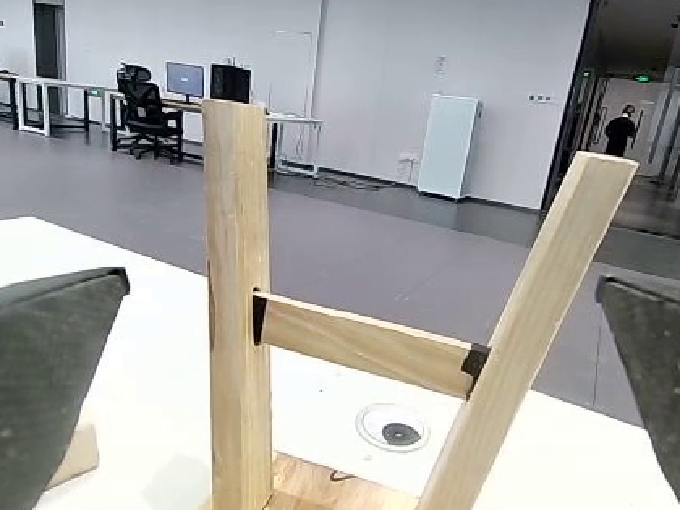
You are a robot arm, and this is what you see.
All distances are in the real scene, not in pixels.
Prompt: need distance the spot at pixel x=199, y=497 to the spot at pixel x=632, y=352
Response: 28.3 centimetres

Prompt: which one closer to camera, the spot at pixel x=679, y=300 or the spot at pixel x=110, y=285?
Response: the spot at pixel x=679, y=300

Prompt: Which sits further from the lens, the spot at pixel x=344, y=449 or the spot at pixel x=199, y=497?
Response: the spot at pixel x=344, y=449

